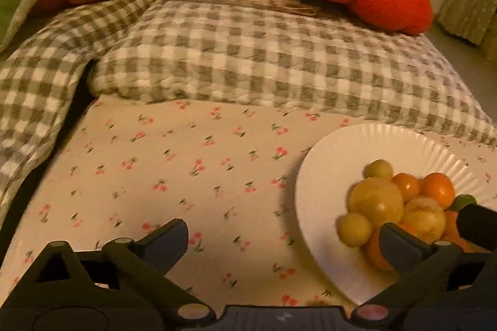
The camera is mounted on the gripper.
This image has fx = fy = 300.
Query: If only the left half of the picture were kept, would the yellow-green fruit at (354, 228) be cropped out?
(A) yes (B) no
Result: A
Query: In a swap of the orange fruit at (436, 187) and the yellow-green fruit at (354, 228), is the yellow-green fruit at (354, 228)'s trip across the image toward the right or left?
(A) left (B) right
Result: B
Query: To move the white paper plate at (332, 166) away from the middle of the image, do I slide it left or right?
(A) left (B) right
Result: B
